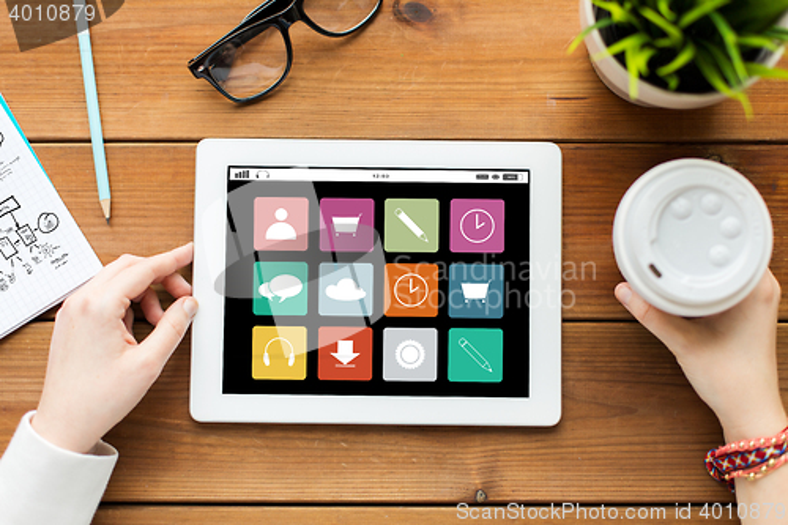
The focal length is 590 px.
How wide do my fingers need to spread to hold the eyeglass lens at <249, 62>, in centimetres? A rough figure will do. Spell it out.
five centimetres
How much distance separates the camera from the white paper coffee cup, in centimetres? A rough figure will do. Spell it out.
thirty-three centimetres
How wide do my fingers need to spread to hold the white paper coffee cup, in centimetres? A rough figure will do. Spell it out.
nine centimetres
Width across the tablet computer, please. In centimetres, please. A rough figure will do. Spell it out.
eighteen centimetres
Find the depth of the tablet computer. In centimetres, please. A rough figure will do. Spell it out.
thirty-eight centimetres
